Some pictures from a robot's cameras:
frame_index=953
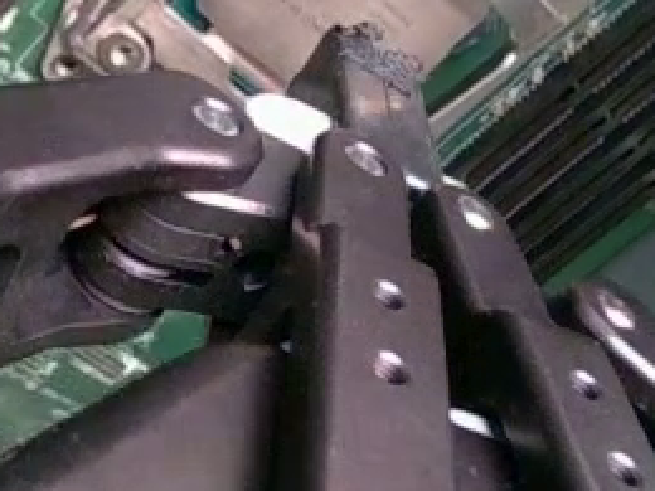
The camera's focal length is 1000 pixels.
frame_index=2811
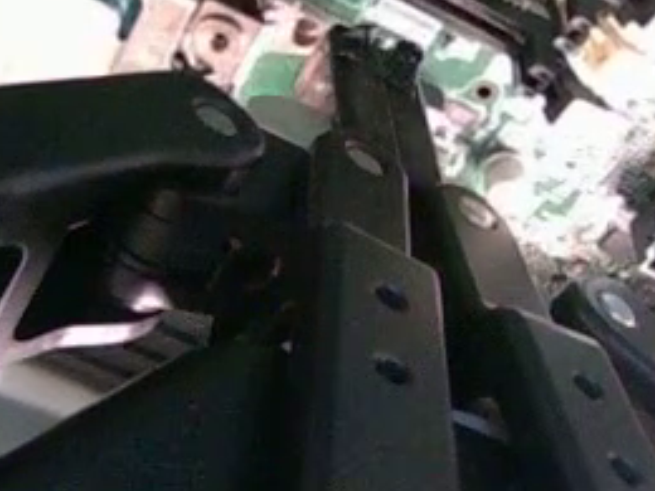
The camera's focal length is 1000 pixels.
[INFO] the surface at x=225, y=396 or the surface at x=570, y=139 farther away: surface at x=570, y=139
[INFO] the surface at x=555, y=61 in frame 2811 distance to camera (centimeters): 15.1
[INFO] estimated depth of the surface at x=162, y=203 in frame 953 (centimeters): 10.6
